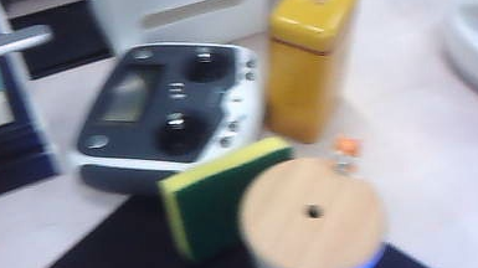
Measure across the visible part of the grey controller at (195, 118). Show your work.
Physical size ≈ 15.8 cm
Edges: (85, 118), (261, 118)
Apparent size = 261 - 85 = 176 px
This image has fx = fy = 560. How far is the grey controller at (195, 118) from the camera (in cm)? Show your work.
Distance from the camera = focal length * physical size / apparent size = 560 * 15.8 / 176 = 50.3 cm
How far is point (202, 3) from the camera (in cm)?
59.5
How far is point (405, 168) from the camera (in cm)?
54.2
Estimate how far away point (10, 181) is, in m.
0.498
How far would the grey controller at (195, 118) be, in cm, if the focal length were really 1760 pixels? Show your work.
Distance from the camera = focal length * physical size / apparent size = 1760 * 15.8 / 176 = 158.0 cm
